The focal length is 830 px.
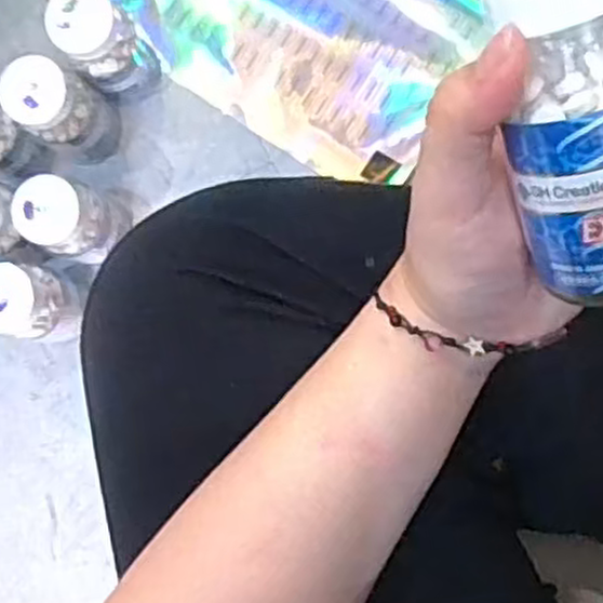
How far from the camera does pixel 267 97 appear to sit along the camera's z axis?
590 mm

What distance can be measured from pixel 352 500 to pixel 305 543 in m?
0.023

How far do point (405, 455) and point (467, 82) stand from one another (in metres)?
0.140

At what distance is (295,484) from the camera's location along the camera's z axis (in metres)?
0.303

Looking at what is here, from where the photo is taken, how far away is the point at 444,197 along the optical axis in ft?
0.805

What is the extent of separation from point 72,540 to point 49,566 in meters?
0.024

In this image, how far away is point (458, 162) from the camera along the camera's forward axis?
0.239 metres

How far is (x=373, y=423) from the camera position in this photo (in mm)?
294

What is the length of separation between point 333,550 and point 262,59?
39.0cm

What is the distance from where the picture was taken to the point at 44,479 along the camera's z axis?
587 mm

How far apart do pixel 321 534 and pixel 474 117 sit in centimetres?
15.9

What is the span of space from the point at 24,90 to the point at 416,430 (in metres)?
0.337

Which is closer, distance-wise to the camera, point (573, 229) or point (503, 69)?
point (503, 69)

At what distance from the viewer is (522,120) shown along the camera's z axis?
0.765 feet

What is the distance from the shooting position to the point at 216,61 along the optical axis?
58.7cm

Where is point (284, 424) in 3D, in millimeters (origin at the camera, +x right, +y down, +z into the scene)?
(-6, 48, 320)

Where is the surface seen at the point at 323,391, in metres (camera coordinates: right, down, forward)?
(0.009, 0.035, 0.312)

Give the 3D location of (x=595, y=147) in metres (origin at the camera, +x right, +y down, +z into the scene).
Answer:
(0.079, -0.041, 0.223)

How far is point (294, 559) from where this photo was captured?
0.985 ft
